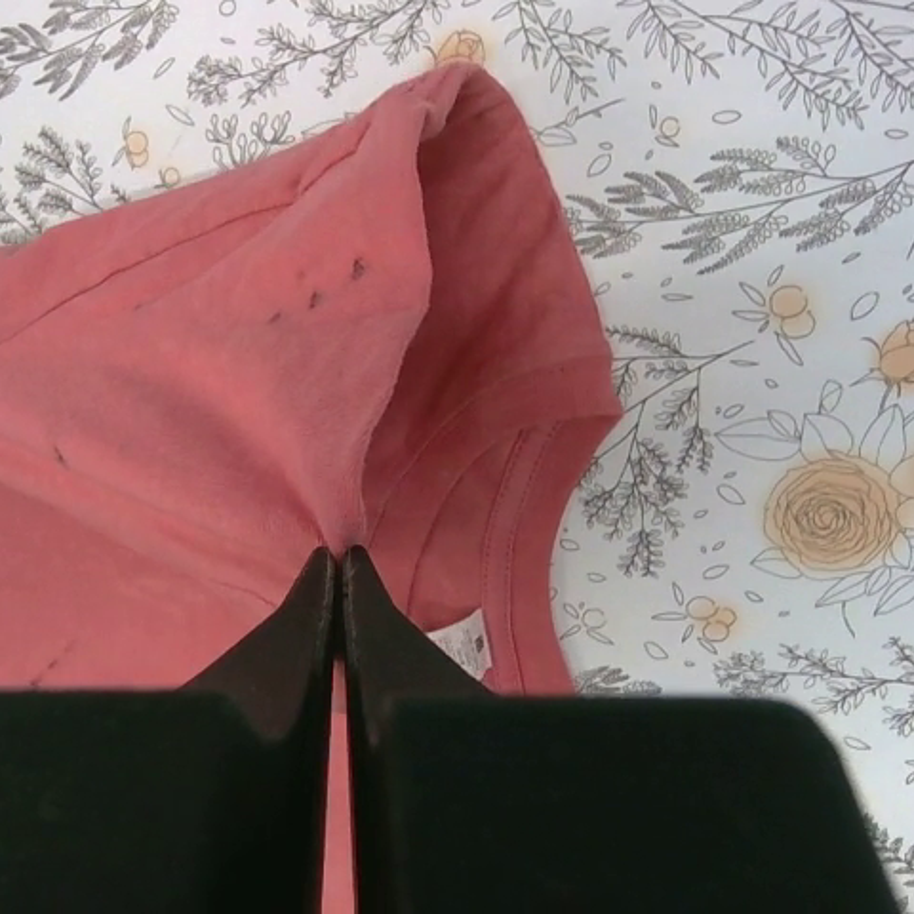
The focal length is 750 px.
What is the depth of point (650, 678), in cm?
27.2
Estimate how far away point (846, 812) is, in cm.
3.1
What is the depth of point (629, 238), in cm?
24.8
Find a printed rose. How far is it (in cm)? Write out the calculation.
Pixel: (831, 513)
Opposite edges: (833, 457), (833, 572)
Apparent size = 572 - 457 = 115 px
Real size: about 3.9 cm
Distance = focal length * real size / apparent size = 750 * 3.9 / 115 = 25.4 cm
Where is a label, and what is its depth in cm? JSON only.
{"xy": [463, 638], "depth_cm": 27.3}
